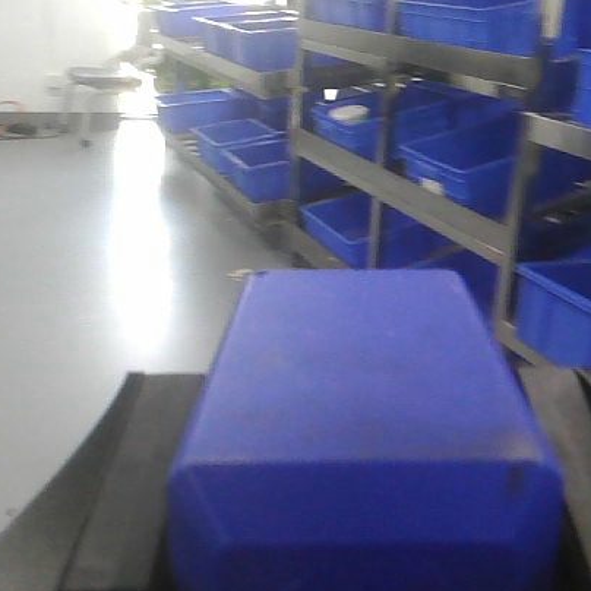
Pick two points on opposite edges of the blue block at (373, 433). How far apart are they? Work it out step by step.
True size ≈ 3.9 cm
Edge pixels: (186, 433), (541, 433)
Size in pixels = 541 - 186 = 355 px
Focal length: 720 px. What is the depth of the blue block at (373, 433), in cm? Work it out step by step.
Distance = focal length * true size / size in pixels = 720 * 3.9 / 355 = 7.9 cm
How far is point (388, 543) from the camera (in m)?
0.073
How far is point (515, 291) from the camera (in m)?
1.626
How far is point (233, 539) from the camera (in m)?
0.072
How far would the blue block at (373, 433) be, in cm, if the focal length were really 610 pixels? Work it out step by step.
Distance = focal length * true size / size in pixels = 610 * 3.9 / 355 = 6.7 cm
